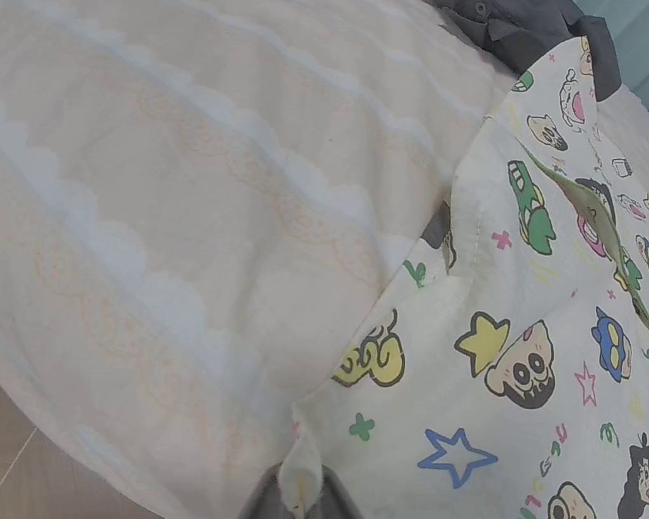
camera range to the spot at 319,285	0.12 m
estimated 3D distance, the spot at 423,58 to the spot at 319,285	0.22 m
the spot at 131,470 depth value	0.10 m
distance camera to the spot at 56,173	0.10 m
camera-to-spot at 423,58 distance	0.23 m
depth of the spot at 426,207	0.15 m
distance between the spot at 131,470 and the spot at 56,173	0.12 m
